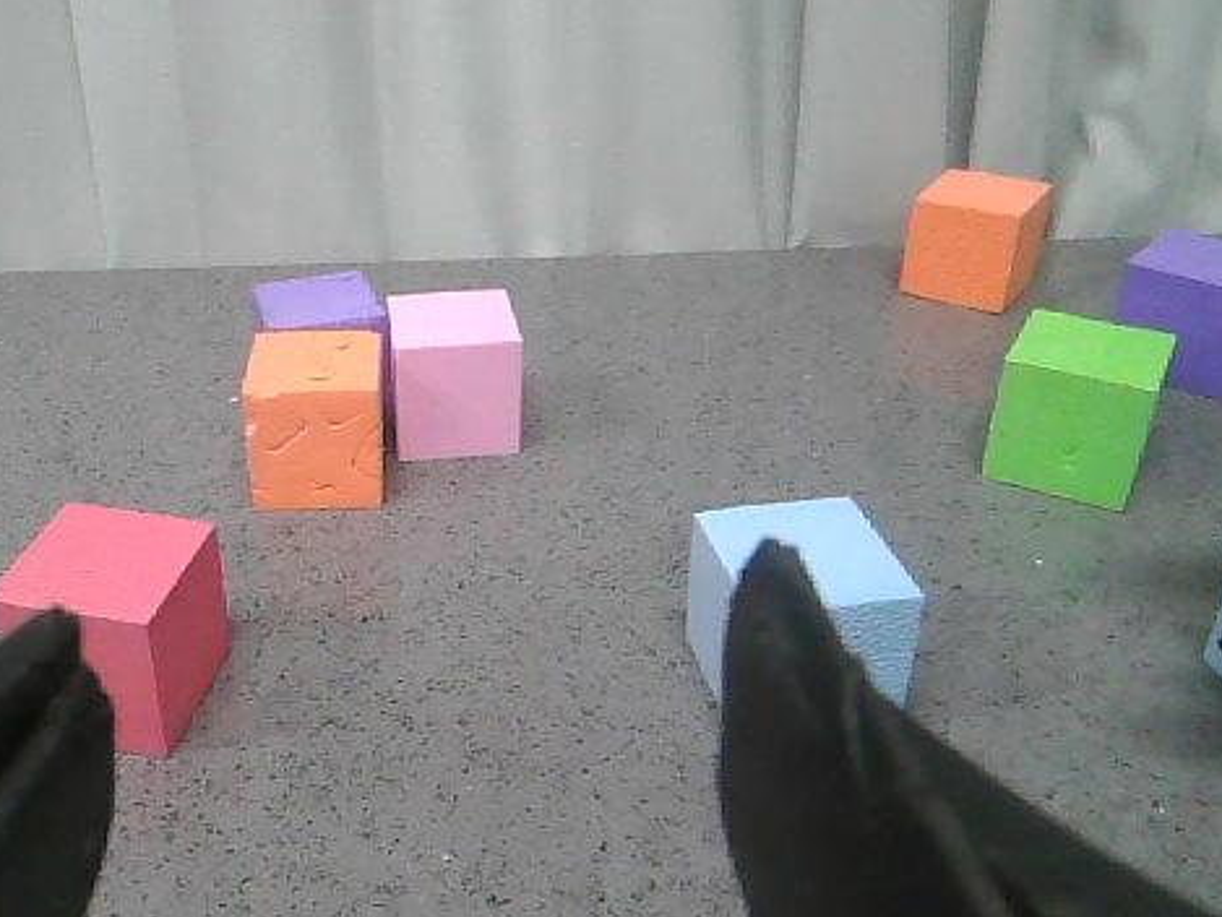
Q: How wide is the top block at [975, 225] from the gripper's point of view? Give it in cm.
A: 7.7
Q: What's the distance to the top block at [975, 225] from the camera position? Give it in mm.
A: 724
